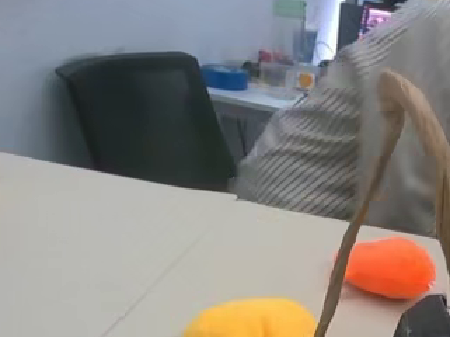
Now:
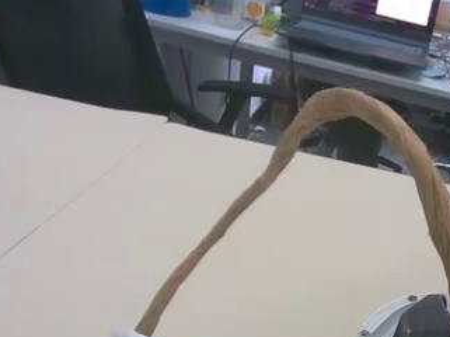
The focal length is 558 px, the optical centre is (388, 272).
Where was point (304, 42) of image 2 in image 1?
hidden
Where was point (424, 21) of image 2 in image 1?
out of view
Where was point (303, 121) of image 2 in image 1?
moved
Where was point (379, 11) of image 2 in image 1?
hidden
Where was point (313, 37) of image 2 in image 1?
hidden
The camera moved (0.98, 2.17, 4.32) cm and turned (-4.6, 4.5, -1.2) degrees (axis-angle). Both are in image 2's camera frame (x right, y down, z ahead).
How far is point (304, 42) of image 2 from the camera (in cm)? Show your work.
Match in image 1: hidden, so can't triangulate
Estimated depth ~ 115.6 cm
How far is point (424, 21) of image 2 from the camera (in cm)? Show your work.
Match in image 1: out of view, so can't triangulate
Estimated depth ~ 118.4 cm
